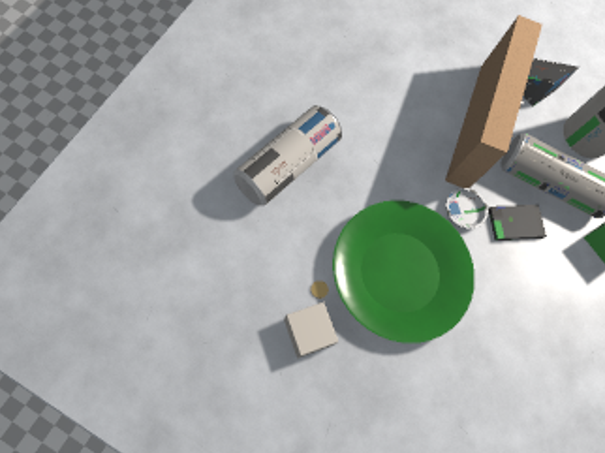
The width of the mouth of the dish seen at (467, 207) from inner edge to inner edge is 4.6 centimetres.
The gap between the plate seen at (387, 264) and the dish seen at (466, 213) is 1.2 centimetres.
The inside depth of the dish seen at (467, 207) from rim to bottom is 0.9 centimetres.
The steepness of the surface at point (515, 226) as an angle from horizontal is 0 deg.
